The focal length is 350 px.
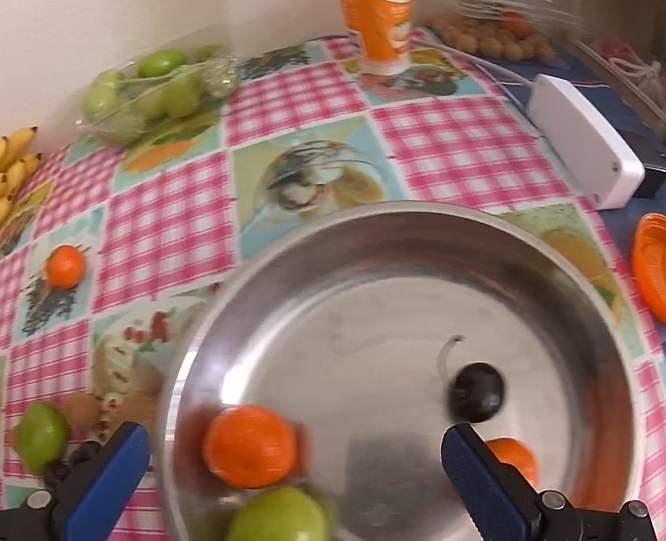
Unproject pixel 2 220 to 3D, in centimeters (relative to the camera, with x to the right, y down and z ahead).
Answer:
(-45.0, -9.3, 32.5)

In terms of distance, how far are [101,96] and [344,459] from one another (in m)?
0.395

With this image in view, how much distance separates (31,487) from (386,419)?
26.2 cm

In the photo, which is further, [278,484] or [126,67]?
[126,67]

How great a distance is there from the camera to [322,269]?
0.187 meters

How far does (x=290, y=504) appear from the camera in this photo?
0.393 ft

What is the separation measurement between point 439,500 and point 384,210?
0.145 meters

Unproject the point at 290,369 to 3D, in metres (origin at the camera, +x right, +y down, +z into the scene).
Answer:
(-0.022, 0.051, 0.176)

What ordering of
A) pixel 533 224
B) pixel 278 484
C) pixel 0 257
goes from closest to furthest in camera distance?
pixel 278 484
pixel 533 224
pixel 0 257

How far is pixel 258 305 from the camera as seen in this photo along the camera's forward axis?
178 mm

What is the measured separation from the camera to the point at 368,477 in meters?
0.144

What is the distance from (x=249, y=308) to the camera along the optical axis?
6.88 inches

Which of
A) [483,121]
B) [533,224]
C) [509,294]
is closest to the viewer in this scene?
[509,294]

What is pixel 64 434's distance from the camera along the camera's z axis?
0.524 ft

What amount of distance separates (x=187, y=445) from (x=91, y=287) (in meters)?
0.169

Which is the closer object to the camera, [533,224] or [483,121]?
[533,224]

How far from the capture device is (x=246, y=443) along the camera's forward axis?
130 millimetres

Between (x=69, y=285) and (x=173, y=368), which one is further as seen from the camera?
(x=69, y=285)

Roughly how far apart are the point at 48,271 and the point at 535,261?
13.02 inches

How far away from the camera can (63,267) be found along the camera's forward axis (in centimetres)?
21.6

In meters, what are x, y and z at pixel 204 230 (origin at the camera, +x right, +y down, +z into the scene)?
(-0.090, -0.030, 0.237)

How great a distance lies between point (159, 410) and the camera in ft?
0.464

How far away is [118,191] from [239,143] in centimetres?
12.4
